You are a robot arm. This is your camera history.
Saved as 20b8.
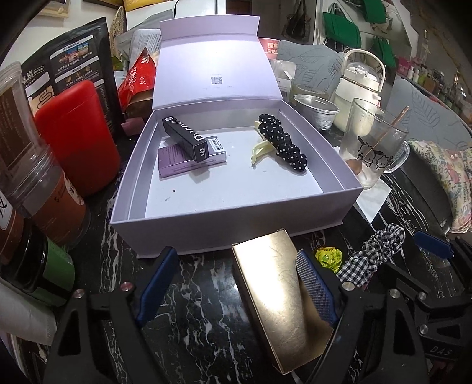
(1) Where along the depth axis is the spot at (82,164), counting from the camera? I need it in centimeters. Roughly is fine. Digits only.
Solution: 17
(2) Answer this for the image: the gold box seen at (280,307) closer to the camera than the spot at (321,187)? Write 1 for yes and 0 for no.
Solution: 1
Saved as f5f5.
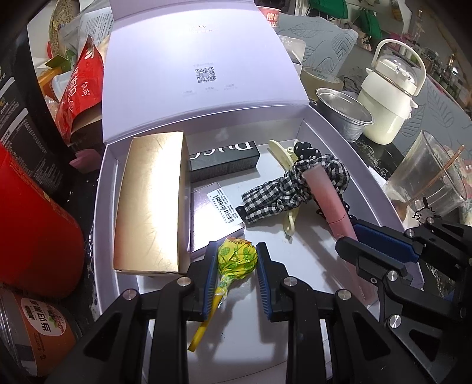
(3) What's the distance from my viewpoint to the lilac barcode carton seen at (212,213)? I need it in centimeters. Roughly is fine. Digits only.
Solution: 15
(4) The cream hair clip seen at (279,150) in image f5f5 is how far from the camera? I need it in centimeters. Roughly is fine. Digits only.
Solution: 19
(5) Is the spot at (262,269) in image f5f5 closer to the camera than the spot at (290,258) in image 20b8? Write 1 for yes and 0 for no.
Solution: 1
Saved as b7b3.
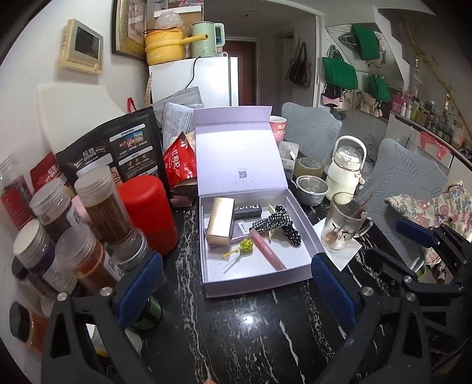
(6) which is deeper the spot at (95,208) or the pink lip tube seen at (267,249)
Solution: pink lip tube seen at (267,249)
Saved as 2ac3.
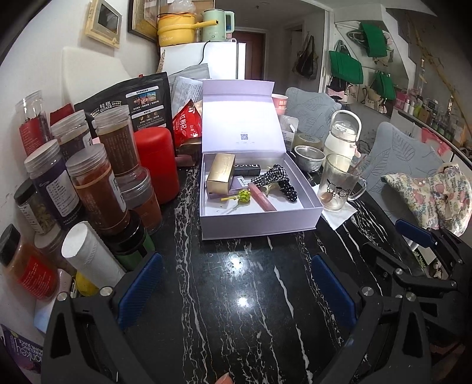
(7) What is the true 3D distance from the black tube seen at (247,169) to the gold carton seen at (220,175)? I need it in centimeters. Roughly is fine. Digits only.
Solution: 10
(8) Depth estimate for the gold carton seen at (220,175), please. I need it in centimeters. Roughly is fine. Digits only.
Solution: 37
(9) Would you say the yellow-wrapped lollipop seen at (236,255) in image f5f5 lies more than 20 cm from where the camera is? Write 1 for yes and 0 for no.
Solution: 0
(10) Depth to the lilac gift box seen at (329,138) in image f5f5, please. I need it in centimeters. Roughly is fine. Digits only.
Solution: 16
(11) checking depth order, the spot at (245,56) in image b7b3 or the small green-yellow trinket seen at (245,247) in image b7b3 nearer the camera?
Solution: small green-yellow trinket seen at (245,247) in image b7b3
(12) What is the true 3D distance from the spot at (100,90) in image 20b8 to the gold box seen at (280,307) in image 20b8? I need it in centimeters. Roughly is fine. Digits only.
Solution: 38
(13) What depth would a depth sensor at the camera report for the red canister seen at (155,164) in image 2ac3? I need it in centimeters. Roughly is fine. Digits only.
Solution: 32
